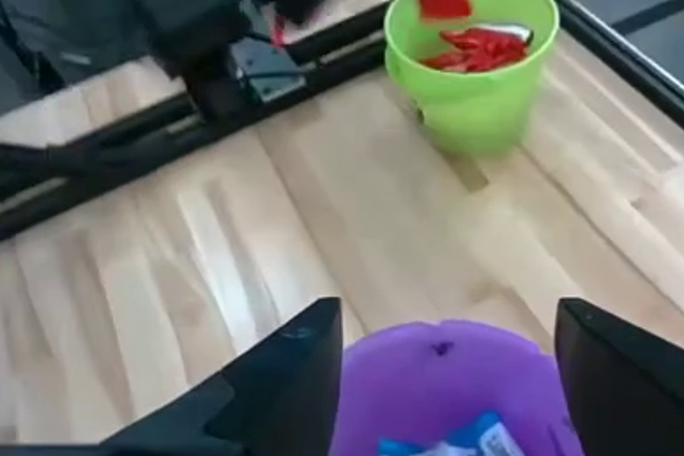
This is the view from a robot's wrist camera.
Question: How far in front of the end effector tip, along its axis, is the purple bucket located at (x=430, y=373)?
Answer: 204 mm.

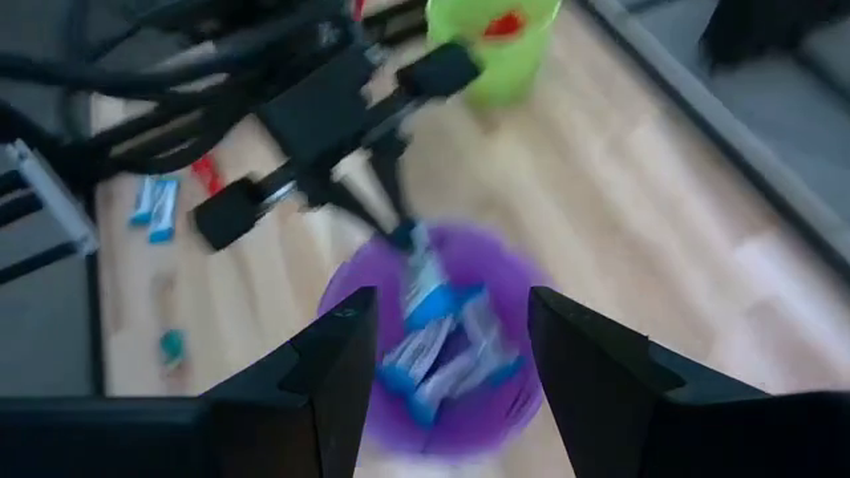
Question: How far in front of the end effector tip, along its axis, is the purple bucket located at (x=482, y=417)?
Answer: 206 mm.

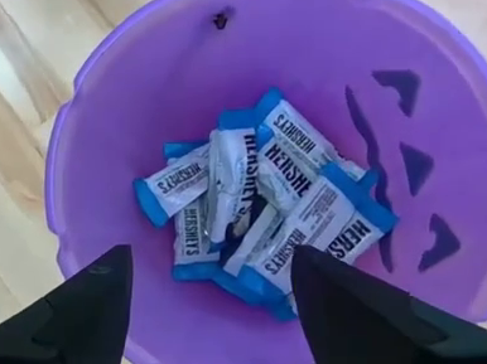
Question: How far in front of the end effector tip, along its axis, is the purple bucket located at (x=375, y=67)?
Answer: 102 mm.

